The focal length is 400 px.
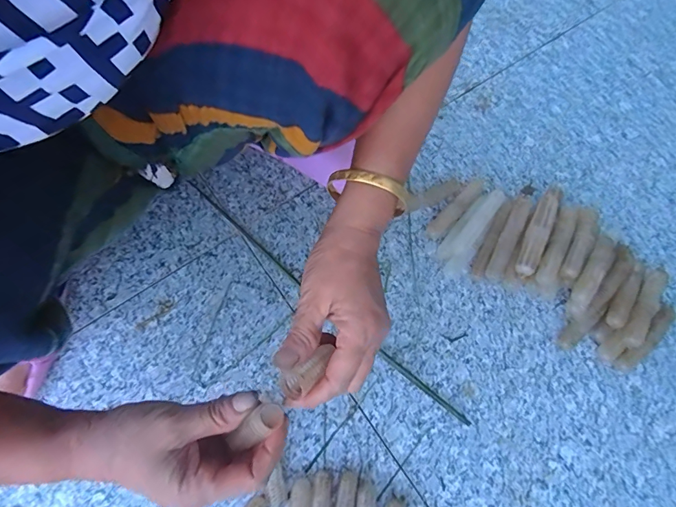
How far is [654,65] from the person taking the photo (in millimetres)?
565

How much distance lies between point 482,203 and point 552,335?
0.164 meters

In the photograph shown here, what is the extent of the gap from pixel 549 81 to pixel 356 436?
528mm

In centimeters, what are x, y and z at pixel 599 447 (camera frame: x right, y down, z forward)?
(26.2, 19.5, 39.4)

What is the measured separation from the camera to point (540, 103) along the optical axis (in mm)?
539

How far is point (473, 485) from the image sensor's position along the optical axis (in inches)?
15.07

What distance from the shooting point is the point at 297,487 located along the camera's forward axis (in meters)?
0.373

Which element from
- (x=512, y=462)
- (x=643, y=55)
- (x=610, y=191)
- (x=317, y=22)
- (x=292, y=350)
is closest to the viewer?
(x=317, y=22)

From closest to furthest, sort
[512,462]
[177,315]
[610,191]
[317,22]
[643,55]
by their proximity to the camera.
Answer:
1. [317,22]
2. [512,462]
3. [177,315]
4. [610,191]
5. [643,55]

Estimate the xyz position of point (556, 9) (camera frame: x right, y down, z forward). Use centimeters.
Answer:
(33.1, -37.0, 59.8)

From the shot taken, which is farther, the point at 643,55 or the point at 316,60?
the point at 643,55

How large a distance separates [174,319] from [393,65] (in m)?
0.364

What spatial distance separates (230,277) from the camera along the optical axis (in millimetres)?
454

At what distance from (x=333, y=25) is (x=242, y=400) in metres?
0.219

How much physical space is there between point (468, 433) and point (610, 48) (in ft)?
1.899

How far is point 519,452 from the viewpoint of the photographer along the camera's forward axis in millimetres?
392

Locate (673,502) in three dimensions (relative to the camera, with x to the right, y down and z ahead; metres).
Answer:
(0.325, 0.242, 0.378)

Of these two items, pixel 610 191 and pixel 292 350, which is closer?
pixel 292 350

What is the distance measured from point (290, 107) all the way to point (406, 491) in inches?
14.35

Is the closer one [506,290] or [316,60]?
[316,60]

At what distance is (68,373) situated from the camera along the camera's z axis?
42.4 cm

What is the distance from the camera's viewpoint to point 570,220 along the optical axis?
1.400 ft

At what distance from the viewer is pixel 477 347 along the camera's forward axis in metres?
0.428
